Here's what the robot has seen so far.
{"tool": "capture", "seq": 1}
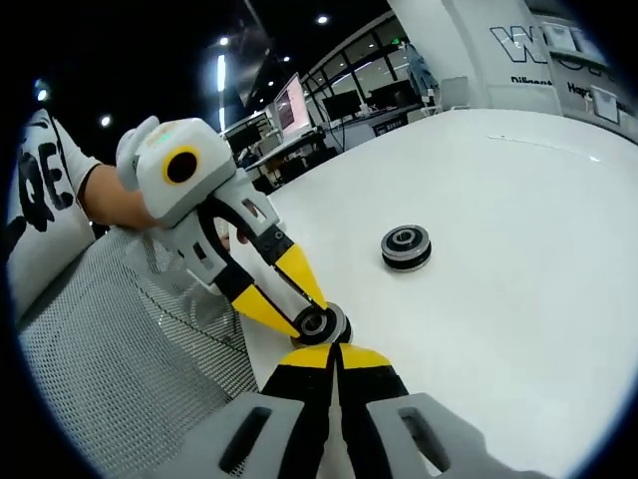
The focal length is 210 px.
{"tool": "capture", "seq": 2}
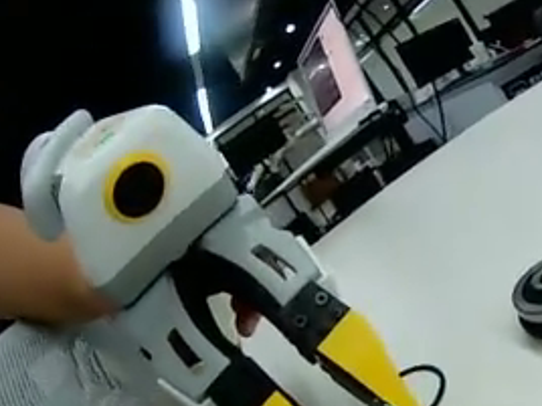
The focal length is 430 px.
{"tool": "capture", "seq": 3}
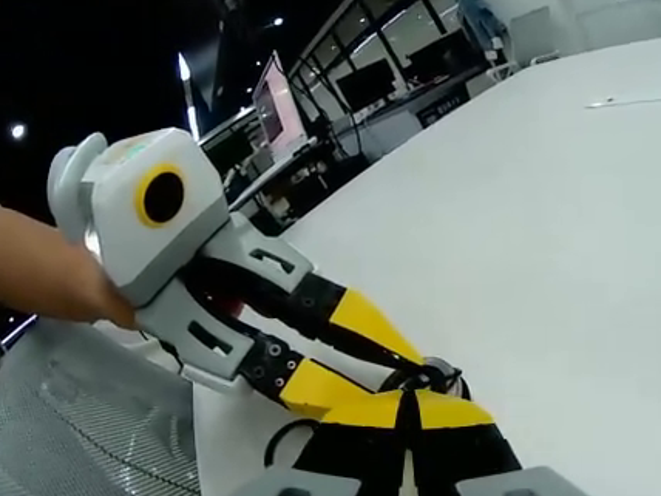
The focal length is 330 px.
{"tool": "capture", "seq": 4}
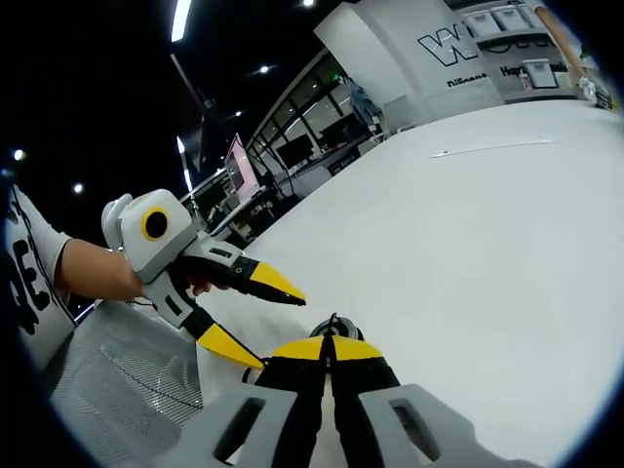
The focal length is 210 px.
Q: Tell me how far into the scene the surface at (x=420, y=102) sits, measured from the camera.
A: approx. 164.4 centimeters
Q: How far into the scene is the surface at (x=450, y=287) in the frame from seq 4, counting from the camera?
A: approx. 13.6 centimeters
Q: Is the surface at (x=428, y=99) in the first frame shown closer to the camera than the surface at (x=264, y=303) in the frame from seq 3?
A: no
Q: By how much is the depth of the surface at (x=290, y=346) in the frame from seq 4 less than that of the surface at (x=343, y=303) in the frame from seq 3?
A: 6.8 centimeters
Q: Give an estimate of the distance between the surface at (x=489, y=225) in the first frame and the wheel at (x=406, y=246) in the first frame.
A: approx. 9.4 centimeters
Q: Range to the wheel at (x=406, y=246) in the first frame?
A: approx. 16.3 centimeters
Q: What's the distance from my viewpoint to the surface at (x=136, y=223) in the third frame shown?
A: approx. 12.6 centimeters
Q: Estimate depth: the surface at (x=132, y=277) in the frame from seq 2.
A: approx. 18.1 centimeters
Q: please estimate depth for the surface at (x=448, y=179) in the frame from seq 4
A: approx. 27.5 centimeters
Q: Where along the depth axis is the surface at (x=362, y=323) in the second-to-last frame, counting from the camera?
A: approx. 15.1 centimeters
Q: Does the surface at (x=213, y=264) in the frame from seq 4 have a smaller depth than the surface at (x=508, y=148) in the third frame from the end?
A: yes
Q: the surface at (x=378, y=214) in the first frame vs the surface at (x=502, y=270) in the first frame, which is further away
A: the surface at (x=378, y=214) in the first frame
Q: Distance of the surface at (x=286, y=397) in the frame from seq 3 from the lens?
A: approx. 12.9 centimeters
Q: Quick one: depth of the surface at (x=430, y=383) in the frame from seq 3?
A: approx. 13.4 centimeters
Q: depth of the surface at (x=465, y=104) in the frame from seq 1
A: approx. 146.7 centimeters
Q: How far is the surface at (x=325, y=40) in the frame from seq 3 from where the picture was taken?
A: approx. 382.4 centimeters
